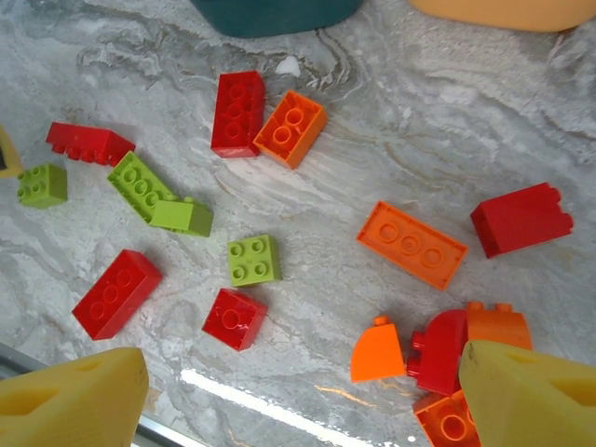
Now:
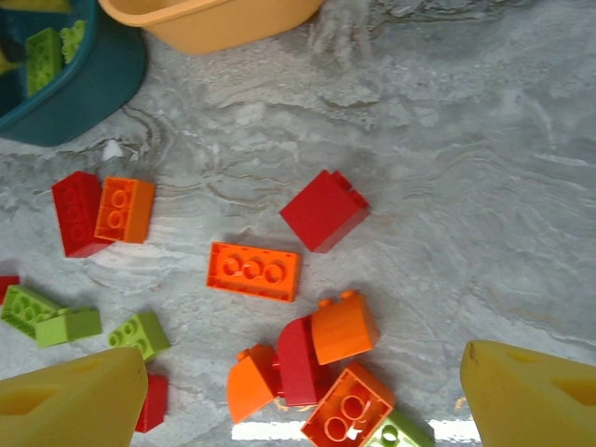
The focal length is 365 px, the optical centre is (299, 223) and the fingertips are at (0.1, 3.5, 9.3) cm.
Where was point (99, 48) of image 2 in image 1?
out of view
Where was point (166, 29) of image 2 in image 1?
out of view
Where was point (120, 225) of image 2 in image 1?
[286, 143]
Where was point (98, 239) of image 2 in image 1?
[253, 146]
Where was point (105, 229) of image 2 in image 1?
[266, 140]
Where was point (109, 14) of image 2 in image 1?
out of view
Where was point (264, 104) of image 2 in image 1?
[477, 93]
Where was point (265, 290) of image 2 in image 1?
[418, 268]
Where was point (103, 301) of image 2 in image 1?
[222, 207]
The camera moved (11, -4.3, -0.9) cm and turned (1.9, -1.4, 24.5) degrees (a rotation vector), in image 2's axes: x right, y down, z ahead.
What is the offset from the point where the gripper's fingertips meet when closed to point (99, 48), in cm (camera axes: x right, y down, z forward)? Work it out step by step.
Match in image 1: out of view, so can't triangulate
Depth by eye: about 25.1 cm
Right of the camera: about -14.0 cm
Down from the camera: about -12.2 cm
From the fingertips = (right, down, depth) - fingertips = (-14.0, -12.2, 25.1) - (0.1, 3.5, 9.3) = (-14.1, -15.7, 15.8) cm
Between the fingers? no
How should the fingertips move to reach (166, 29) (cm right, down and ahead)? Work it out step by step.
Match in image 1: out of view, so can't triangulate
Depth by eye: about 23.5 cm
Right of the camera: about -8.7 cm
Down from the camera: about -12.7 cm
From the fingertips = (right, down, depth) - fingertips = (-8.7, -12.7, 23.5) - (0.1, 3.5, 9.3) = (-8.8, -16.2, 14.2) cm
Between the fingers? no
